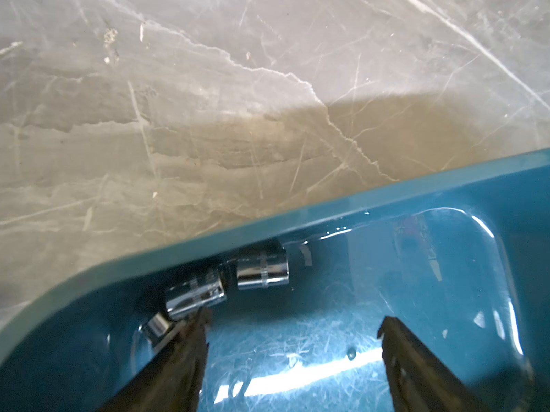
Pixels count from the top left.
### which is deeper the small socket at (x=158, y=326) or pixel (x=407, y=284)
pixel (x=407, y=284)

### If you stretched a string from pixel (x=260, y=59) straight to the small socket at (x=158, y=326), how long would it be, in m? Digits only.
0.141

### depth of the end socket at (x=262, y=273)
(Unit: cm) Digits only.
11.4

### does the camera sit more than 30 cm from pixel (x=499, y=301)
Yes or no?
No.

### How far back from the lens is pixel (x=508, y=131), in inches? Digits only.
5.8

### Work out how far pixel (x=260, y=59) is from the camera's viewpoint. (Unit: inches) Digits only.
5.3

